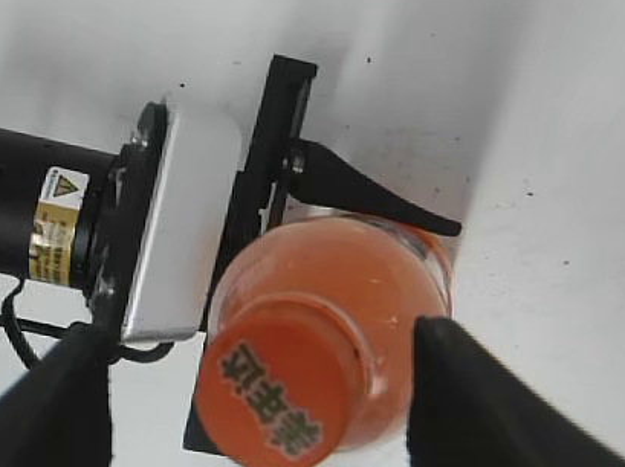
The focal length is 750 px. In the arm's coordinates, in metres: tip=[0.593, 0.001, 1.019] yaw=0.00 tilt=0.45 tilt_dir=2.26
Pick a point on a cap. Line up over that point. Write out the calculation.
Cap: pixel (284, 399)
Going straight down, the gripper lands at: (277, 361)
Error right in the image ≈ 0.001 m
Error up in the image ≈ -0.006 m
Image right, in the arm's axes = (cos(yaw), sin(yaw)) = (cos(0.00), sin(0.00)) = (1.000, 0.000)
Image up, in the arm's axes = (-sin(yaw), cos(yaw)) = (0.000, 1.000)
Move = error right × image right + error up × image up = 0.001 × (1.000, 0.000) + (-0.006) × (0.000, 1.000) = (0.001, -0.006) m
New position = tip + move = (0.593, 0.001) + (0.001, -0.006) = (0.594, -0.005) m
Distance to move = √(0.001² + (-0.006)²) = 0.006 m
Lined up before moving (within 0.02 m)? 0.006 < 0.02, so yes
